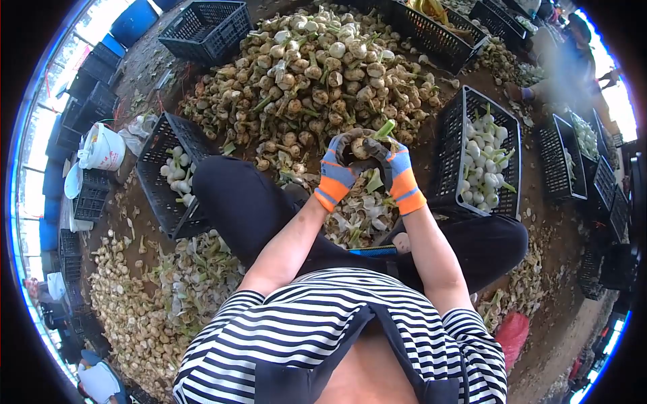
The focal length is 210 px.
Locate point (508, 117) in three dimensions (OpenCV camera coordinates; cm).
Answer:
(67.2, -34.4, 50.2)

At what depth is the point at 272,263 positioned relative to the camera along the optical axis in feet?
1.174

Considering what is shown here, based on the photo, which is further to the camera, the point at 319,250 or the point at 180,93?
the point at 180,93

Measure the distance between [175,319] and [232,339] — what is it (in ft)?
2.796

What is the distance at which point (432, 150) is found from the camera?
0.715 m

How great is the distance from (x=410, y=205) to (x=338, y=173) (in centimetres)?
14.5

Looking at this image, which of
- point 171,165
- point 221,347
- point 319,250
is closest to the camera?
point 221,347

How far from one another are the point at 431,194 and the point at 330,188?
501 millimetres

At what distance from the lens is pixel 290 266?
37.2 centimetres

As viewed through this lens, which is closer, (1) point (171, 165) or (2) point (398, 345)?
(2) point (398, 345)

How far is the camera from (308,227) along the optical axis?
1.259ft

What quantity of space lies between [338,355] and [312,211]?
0.270 m

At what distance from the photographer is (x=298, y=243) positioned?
37.8 centimetres

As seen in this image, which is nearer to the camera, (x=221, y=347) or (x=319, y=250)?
(x=221, y=347)

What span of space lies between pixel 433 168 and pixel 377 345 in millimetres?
698

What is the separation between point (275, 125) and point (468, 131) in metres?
0.727

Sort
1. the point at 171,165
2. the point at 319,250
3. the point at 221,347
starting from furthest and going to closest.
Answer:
the point at 171,165 → the point at 319,250 → the point at 221,347

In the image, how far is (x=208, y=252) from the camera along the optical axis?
0.712 metres

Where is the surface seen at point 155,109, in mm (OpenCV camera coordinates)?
(-917, -521, 703)

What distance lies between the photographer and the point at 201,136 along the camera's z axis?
732 millimetres

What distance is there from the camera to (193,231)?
27.26 inches

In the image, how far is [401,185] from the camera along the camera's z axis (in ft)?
1.159

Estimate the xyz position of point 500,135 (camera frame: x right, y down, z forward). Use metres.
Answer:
(0.651, -0.280, 0.551)
